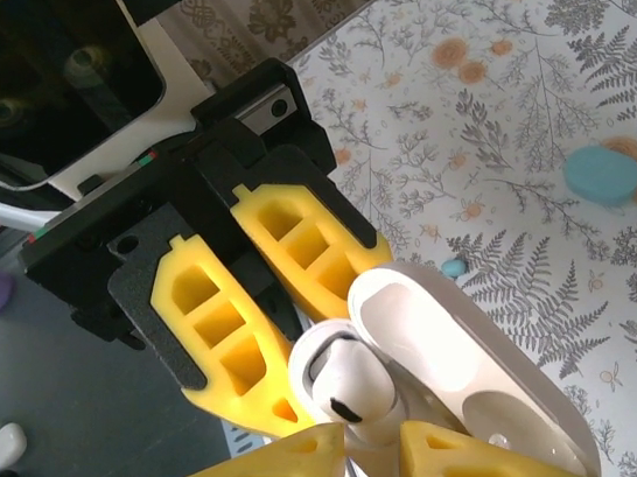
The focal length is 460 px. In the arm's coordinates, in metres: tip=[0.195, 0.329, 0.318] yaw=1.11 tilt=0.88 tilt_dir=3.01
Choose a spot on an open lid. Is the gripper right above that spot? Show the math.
Open lid: at (468, 363)
Where the gripper would land: (372, 442)
Offset right in the image: about 0.022 m
Offset up in the image: about 0.013 m
Image right, in the arm's axes = (cos(yaw), sin(yaw)) = (cos(1.11), sin(1.11)) = (0.445, 0.896)
Image up, in the arm's axes = (-sin(yaw), cos(yaw)) = (-0.896, 0.445)
Move = offset right * image right + offset up * image up = 0.022 * (0.445, 0.896) + 0.013 * (-0.896, 0.445) = (-0.002, 0.025) m
Goal = tip + move = (0.195, 0.329) + (-0.002, 0.025) = (0.193, 0.354) m
Length of the move = sqrt((-0.002)^2 + 0.025^2) = 0.025 m
Lined up (within 0.02 m)? 0.025 >= 0.02, so no
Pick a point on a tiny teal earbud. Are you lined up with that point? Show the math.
Tiny teal earbud: at (455, 268)
Where the gripper would land: (372, 442)
Offset right in the image: about -0.030 m (measured in the arm's xy plane; from this camera angle, the point appears right of the landing spot)
Offset up in the image: about 0.152 m
Image right, in the arm's axes = (cos(yaw), sin(yaw)) = (cos(1.11), sin(1.11)) = (0.445, 0.896)
Image up, in the arm's axes = (-sin(yaw), cos(yaw)) = (-0.896, 0.445)
Move = offset right * image right + offset up * image up = -0.030 * (0.445, 0.896) + 0.152 * (-0.896, 0.445) = (-0.150, 0.041) m
Goal = tip + move = (0.195, 0.329) + (-0.150, 0.041) = (0.045, 0.370) m
Length of the move = sqrt((-0.150)^2 + 0.041^2) = 0.156 m
Lined up (within 0.02 m)? 0.156 >= 0.02, so no
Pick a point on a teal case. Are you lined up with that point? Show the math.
Teal case: at (604, 175)
Where the gripper would land: (372, 442)
Offset right in the image: about 0.103 m
Offset up in the image: about 0.204 m
Image right, in the arm's axes = (cos(yaw), sin(yaw)) = (cos(1.11), sin(1.11)) = (0.445, 0.896)
Image up, in the arm's axes = (-sin(yaw), cos(yaw)) = (-0.896, 0.445)
Move = offset right * image right + offset up * image up = 0.103 * (0.445, 0.896) + 0.204 * (-0.896, 0.445) = (-0.137, 0.183) m
Goal = tip + move = (0.195, 0.329) + (-0.137, 0.183) = (0.058, 0.512) m
Length of the move = sqrt((-0.137)^2 + 0.183^2) = 0.229 m
Lined up (within 0.02 m)? 0.229 >= 0.02, so no
